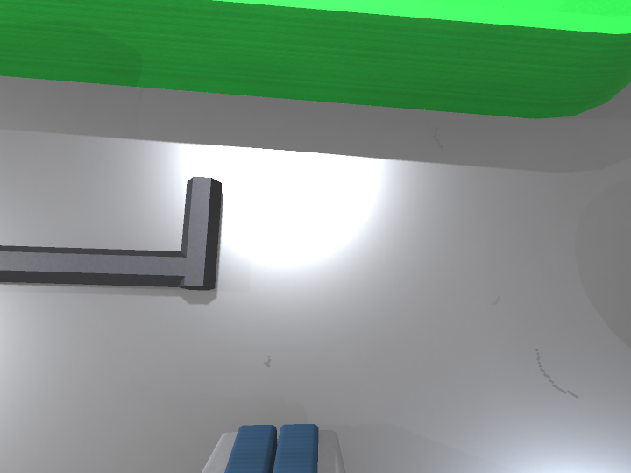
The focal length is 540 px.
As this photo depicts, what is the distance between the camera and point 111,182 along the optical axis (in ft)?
0.40

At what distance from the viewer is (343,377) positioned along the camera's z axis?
0.11 m

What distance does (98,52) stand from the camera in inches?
4.44

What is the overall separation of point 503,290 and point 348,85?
56 mm

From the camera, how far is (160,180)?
0.397 ft

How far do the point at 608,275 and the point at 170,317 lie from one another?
96mm

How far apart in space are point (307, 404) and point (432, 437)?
2.6 centimetres

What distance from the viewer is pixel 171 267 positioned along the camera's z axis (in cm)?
11.0

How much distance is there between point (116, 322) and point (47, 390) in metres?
0.02

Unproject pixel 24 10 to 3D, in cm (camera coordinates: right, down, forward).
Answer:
(-5.4, -4.2, 10.1)

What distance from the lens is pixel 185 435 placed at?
0.356 feet

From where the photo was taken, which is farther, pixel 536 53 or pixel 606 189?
pixel 606 189

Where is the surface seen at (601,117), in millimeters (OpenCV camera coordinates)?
(68, -28, 129)

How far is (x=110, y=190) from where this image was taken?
0.394ft

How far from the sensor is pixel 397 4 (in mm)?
95
